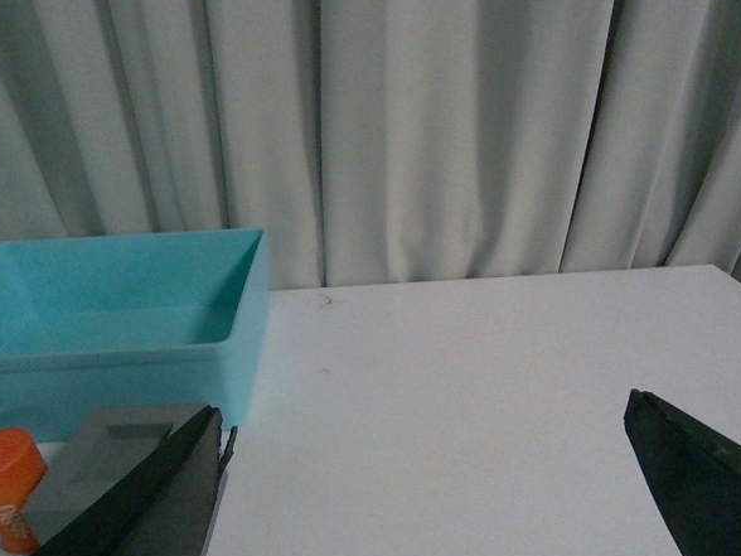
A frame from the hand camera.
[request] Find the cylinder and give the pixel. Answer n/a if you can't see it.
[reply] (0, 486)
[request] Locate the square-recess cube and estimate the distance from the camera (meters). Answer n/a if you can't see it.
[reply] (105, 455), 0.349 m
